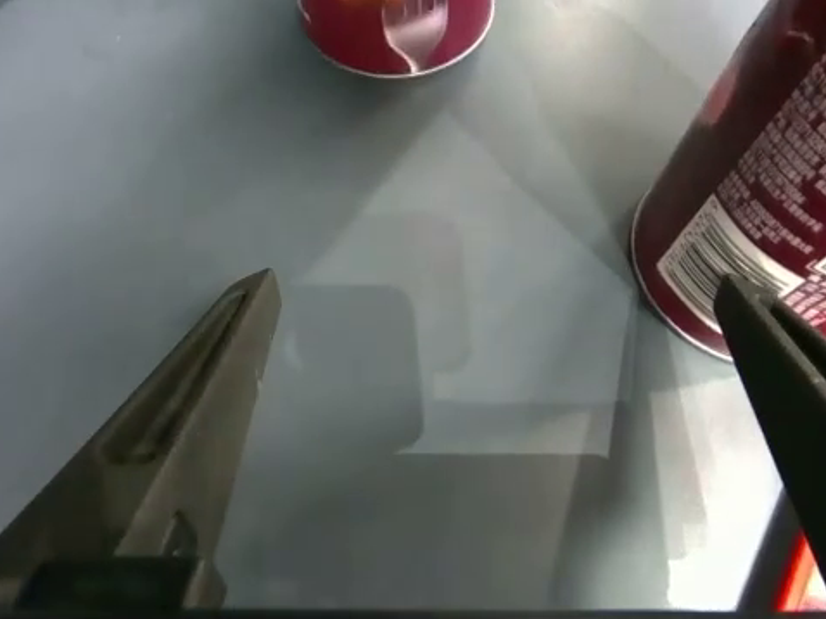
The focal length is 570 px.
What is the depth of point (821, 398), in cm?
9.0
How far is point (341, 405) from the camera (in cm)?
14.1
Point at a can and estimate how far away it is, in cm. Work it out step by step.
Location: (387, 37)
Endpoints: (310, 37), (484, 37)
Span in the image = 484 − 310 = 174 px
Physical span ≈ 5.4 cm
Distance from the camera = focal length × physical span ÷ span in the image = 570 × 5.4 ÷ 174 = 17.7 cm
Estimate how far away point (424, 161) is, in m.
0.17
